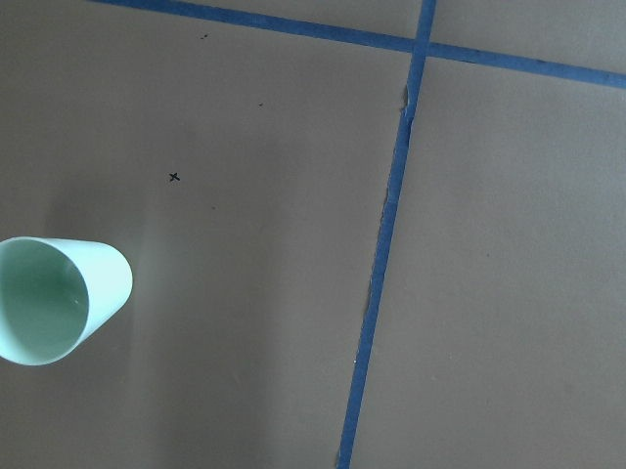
The depth at pixel column 225, row 47 is 335 mm.
The depth at pixel column 369, row 441 is 352 mm.
The depth at pixel column 357, row 179 is 339 mm.
The depth at pixel column 102, row 54 is 337 mm.
The depth at pixel column 214, row 16 is 333 mm.
The depth at pixel column 541, row 449 is 350 mm.
The 3D distance between pixel column 102, row 54 and pixel column 214, row 16 comes to 89 mm.
